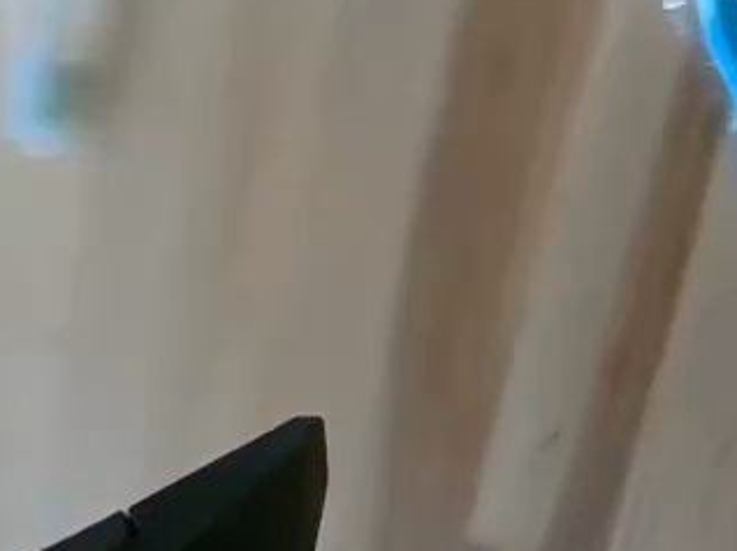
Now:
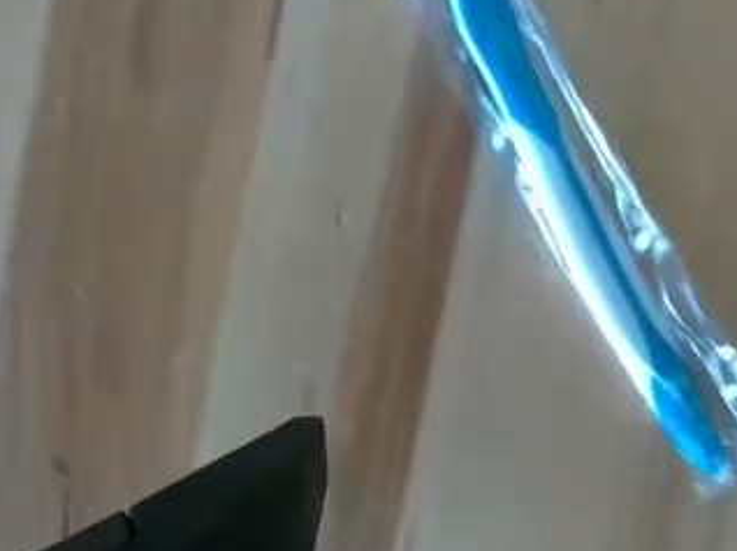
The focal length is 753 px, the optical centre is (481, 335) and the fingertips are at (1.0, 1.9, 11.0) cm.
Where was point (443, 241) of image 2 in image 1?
[690, 203]
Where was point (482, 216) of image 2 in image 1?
[721, 190]
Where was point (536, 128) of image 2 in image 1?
out of view
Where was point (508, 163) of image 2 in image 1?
out of view
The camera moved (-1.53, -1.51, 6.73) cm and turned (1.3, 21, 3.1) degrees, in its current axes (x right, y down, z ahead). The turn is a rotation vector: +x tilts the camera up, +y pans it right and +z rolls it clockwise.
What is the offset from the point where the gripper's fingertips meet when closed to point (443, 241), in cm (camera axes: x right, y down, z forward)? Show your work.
In image 1: (690, 203)
Lens distortion: small
Without the rotation = (690, 203) rotated by (-1.3, -21, -3.1) degrees = (402, 221)
Shift in x = 402 − 443 = -41 px
Pixels from centre = 402 − 481 = -79 px
Depth = (focal length × move right − pixels from centre × move ahead) ÷ shift = (753 × (-1.53) − (-79) × 6.73) ÷ (-41) = (-1152.09 − (-531.67)) ÷ (-41) = -620.42 ÷ (-41) = 15.1 cm
Right of the camera = (x − centre x) × depth ÷ focal length = (443 − 481) × 15.1 ÷ 753 = -0.8 cm
Down from the camera = (y − centre y) × depth ÷ focal length = (241 − 335) × 15.1 ÷ 753 = -1.9 cm
From the fingertips = (right, down, depth) − fingertips = (-0.8, -1.9, 15.1) − (1.0, 1.9, 11.0) = (-1.8, -3.8, 4.1) cm
Between the fingers? no
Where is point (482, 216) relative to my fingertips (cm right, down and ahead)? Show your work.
In image 1: (721, 190)
Lens distortion: small
Without the rotation = (721, 190) rotated by (-1.3, -21, -3.1) degrees = (430, 209)
Shift in x = 430 − 482 = -52 px
Pixels from centre = 430 − 481 = -51 px
Depth = (focal length × move right − pixels from centre × move ahead) ÷ shift = (753 × (-1.53) − (-51) × 6.73) ÷ (-52) = (-1152.09 − (-343.23)) ÷ (-52) = -808.86 ÷ (-52) = 15.6 cm
Right of the camera = (x − centre x) × depth ÷ focal length = (482 − 481) × 15.6 ÷ 753 = 0.0 cm
Down from the camera = (y − centre y) × depth ÷ focal length = (216 − 335) × 15.6 ÷ 753 = -2.5 cm
From the fingertips = (right, down, depth) − fingertips = (0.0, -2.5, 15.6) − (1.0, 1.9, 11.0) = (-1.0, -4.4, 4.6) cm
Between the fingers? no
